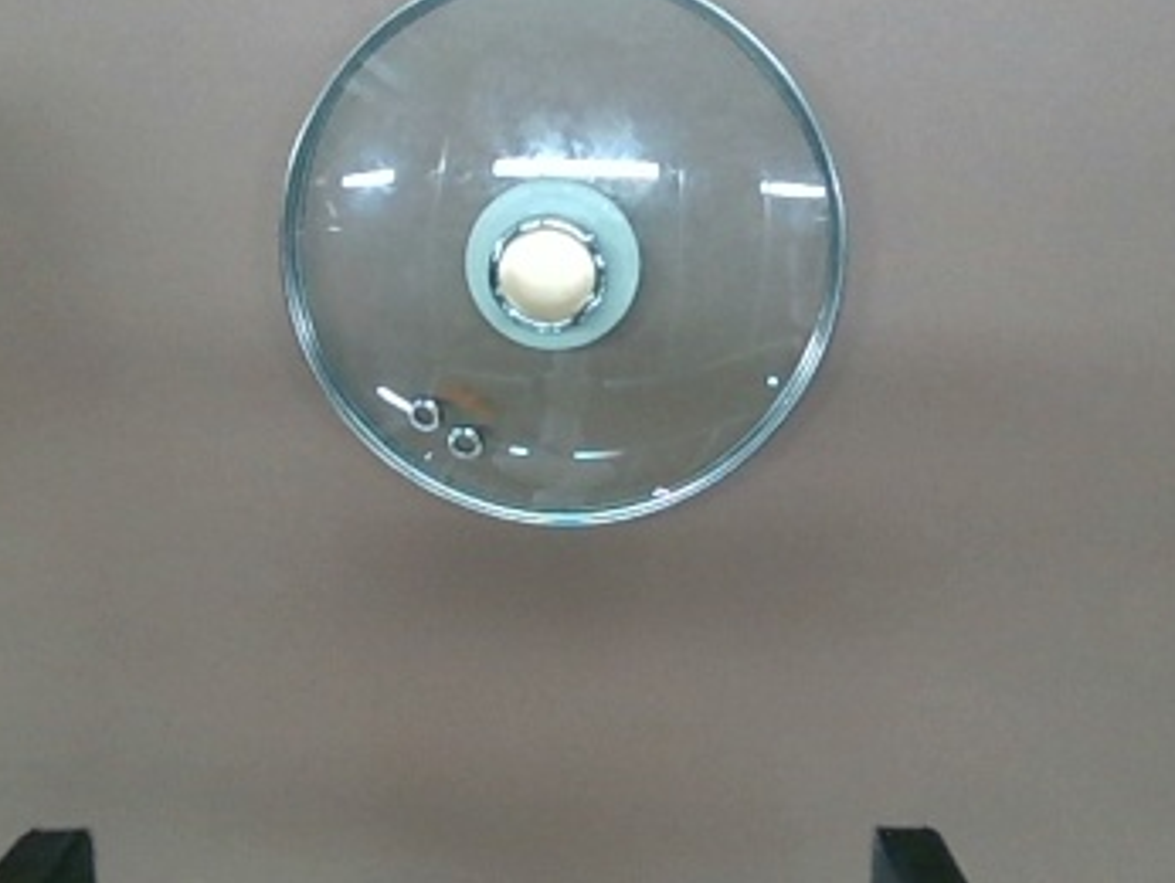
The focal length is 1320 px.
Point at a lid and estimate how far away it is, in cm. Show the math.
Position in the image: (565, 225)
Edges: (313, 367), (811, 118)
Apparent size = √((811 − 313)² + (367 − 118)²) = 557 px
Real size ≈ 23.7 cm
Distance = focal length × real size ÷ apparent size = 1320 × 23.7 ÷ 557 = 56.2 cm
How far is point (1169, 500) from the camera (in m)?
0.564
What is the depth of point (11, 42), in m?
0.556
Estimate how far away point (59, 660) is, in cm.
61.4
